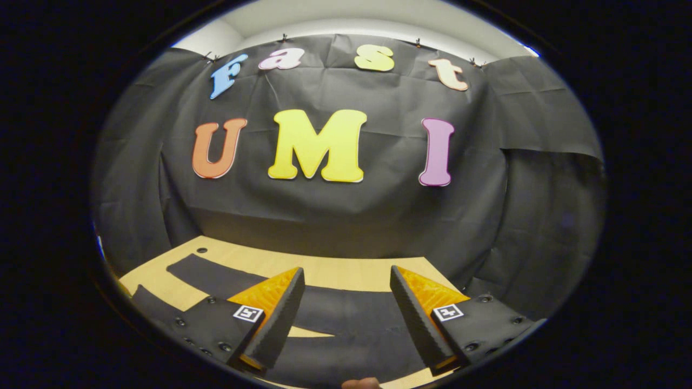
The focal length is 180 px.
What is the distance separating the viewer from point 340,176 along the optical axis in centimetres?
62.8

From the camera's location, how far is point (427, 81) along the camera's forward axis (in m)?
0.575

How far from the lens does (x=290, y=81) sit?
547 mm

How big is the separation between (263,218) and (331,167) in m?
0.360

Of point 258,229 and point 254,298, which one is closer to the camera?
point 254,298

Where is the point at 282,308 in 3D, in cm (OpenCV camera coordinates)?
(-3.7, 7.1, 7.4)

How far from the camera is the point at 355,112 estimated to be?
1.939ft

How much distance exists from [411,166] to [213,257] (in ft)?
2.957

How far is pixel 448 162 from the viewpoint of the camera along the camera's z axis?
2.050 ft

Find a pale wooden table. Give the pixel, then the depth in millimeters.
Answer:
[346,270], 581 millimeters

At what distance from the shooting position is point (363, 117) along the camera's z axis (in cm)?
59.6

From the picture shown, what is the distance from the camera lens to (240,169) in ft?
1.898

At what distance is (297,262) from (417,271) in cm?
46.9

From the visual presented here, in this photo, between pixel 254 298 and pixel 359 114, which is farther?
pixel 359 114

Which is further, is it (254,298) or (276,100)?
(276,100)

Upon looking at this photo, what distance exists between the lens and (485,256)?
67.9cm

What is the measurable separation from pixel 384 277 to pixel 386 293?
0.349ft

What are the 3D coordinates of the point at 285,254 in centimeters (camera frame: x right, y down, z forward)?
(-26.4, 26.6, 66.8)
